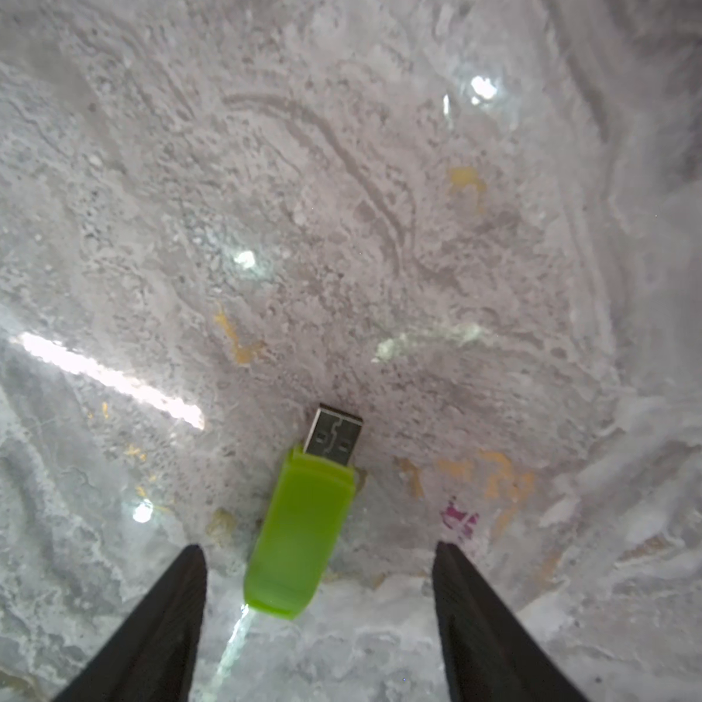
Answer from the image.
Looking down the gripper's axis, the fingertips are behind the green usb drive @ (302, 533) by 0.6 centimetres.
